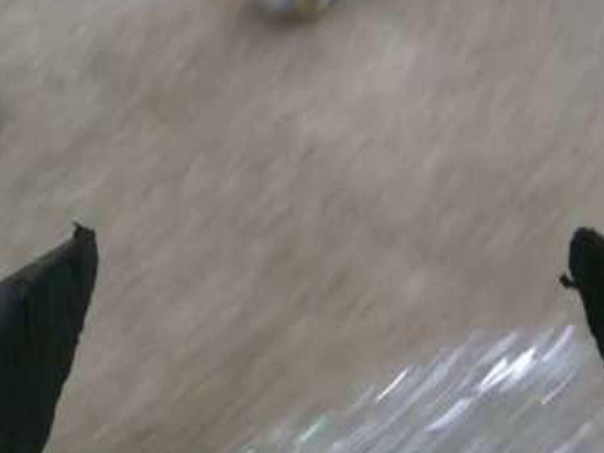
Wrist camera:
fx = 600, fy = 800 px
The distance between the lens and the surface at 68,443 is 23.3 cm.
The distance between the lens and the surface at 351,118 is 37.9 cm.
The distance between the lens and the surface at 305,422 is 24.6 cm.
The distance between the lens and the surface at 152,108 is 37.3 cm.
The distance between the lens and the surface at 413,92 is 40.0 cm.
